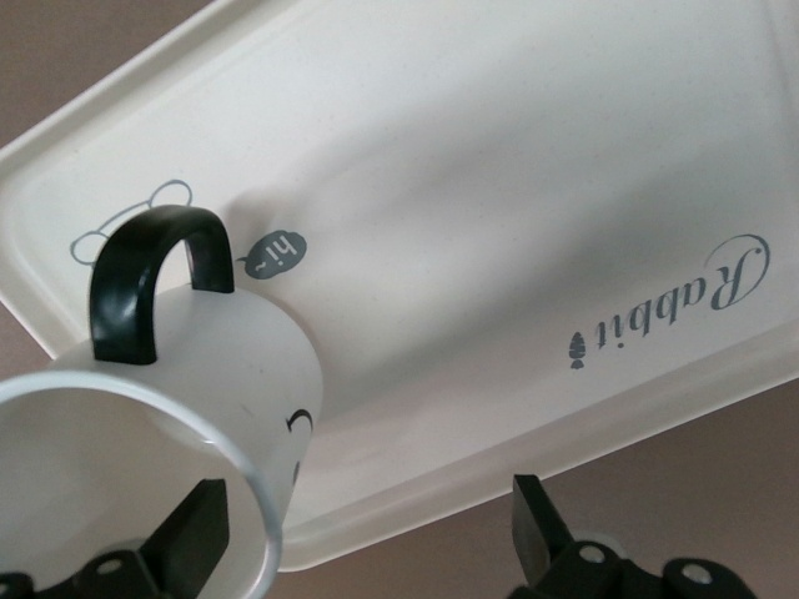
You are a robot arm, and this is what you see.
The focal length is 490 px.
Measured left/right from the fingertips, the cup @ (x=112, y=431) sits 4 inches to the left.
From the hand's current position, the black loop handle @ (x=131, y=258) is to the left.
From the look of it, the cup @ (x=112, y=431) is 7 inches from the camera.
On the wrist cam picture, the black loop handle @ (x=131, y=258) is away from where the fingers aim, vertically, by 3 inches up.
The distance between the lens and the black loop handle @ (x=131, y=258) is 5 inches.
